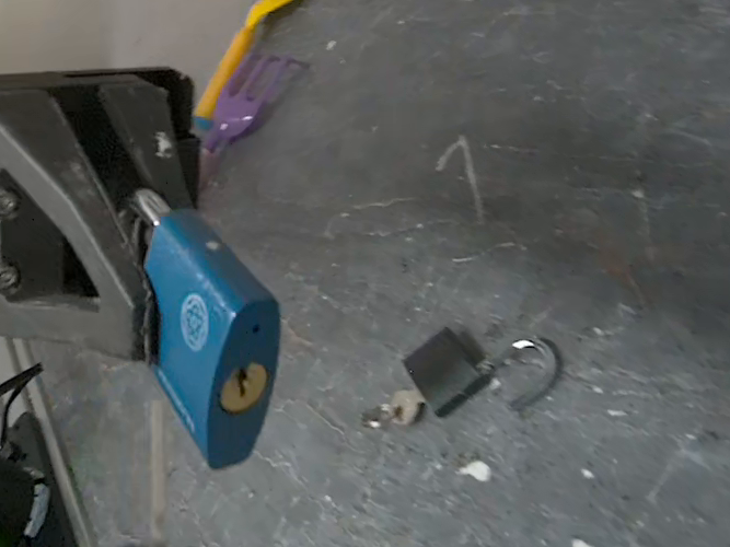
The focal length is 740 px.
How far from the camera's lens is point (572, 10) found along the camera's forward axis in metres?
0.478

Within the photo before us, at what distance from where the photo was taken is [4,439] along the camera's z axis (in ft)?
1.877

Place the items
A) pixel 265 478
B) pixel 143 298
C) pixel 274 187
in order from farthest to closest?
pixel 274 187 → pixel 265 478 → pixel 143 298

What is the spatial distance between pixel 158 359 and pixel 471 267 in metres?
0.281

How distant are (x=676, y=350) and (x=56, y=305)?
0.254 m

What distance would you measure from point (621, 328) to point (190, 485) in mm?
249

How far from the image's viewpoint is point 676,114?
1.304 ft

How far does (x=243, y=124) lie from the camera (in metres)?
0.617

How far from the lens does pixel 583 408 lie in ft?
1.147

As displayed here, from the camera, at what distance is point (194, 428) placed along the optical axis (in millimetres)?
149

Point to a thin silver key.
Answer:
(155, 485)

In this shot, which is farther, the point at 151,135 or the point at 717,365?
the point at 717,365

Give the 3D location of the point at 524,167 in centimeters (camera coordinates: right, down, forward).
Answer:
(8.0, -5.6, 43.3)

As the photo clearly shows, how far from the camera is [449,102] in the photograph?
50.0cm

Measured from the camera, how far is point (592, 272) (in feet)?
1.248

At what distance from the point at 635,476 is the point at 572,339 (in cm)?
6.1

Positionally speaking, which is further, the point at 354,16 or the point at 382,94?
the point at 354,16

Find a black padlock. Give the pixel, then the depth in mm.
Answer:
(445,371), 381 mm

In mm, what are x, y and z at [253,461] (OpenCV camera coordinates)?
(-68, 99, 435)
